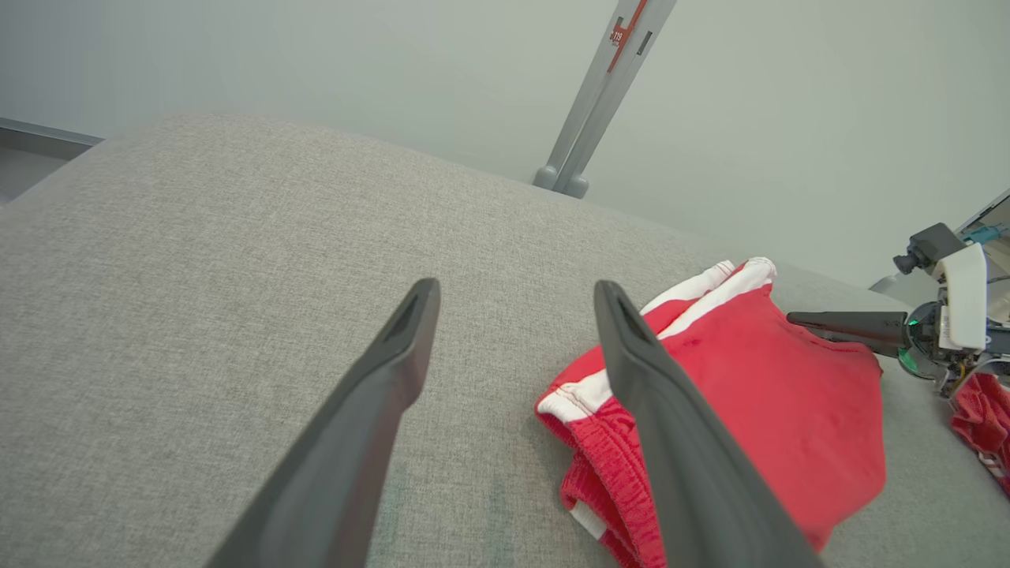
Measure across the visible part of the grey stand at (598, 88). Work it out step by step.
True size ≈ 7.6 cm
Endpoints: (582, 81), (622, 100)
Apparent size = sqrt((622 - 582)^2 + (100 - 81)^2) = 44 px
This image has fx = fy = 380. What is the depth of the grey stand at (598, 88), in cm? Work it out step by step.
Depth = focal length * true size / apparent size = 380 * 7.6 / 44 = 65.6 cm
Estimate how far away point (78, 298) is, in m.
0.188
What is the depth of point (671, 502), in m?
0.062
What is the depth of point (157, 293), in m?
0.202
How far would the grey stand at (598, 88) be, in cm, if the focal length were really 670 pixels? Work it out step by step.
Depth = focal length * true size / apparent size = 670 * 7.6 / 44 = 115.7 cm
